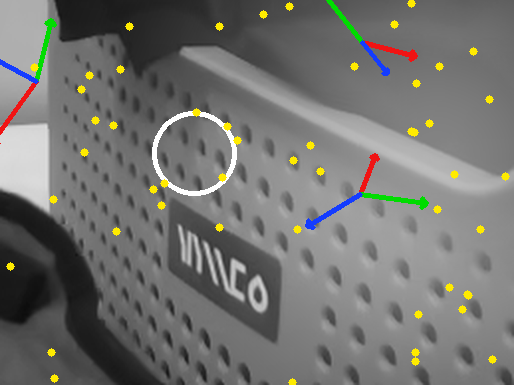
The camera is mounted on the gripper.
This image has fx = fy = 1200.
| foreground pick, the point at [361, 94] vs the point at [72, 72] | the point at [361, 94] |
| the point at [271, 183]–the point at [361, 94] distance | 0.037 m |
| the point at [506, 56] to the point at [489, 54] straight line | 0.004 m |
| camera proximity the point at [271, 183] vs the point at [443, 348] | the point at [443, 348] |
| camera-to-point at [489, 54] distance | 0.276 m |
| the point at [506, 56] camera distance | 0.275 m |
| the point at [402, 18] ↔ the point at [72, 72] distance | 0.152 m |
